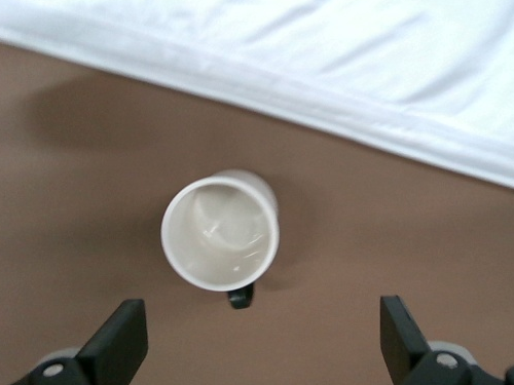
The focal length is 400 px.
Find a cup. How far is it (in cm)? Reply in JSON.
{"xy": [219, 226], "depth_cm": 37.8}
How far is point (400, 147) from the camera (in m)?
0.383
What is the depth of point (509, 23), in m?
0.373
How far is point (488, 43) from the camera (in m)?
0.375
